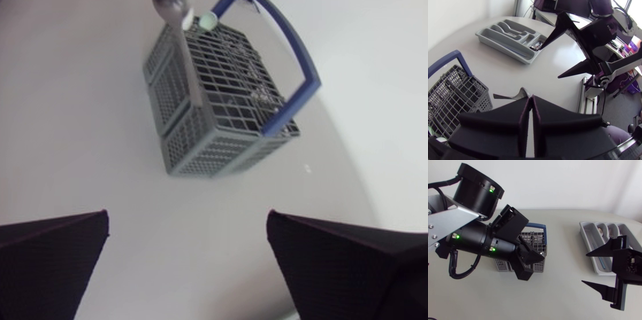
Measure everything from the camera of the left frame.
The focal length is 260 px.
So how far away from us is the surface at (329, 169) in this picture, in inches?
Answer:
24 inches
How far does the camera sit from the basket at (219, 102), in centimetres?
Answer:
28 centimetres
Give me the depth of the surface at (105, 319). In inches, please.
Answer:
8 inches
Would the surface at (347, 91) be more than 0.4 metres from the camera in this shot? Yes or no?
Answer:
yes
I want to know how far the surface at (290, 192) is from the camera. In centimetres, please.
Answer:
47 centimetres
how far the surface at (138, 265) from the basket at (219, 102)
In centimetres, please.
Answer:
20 centimetres
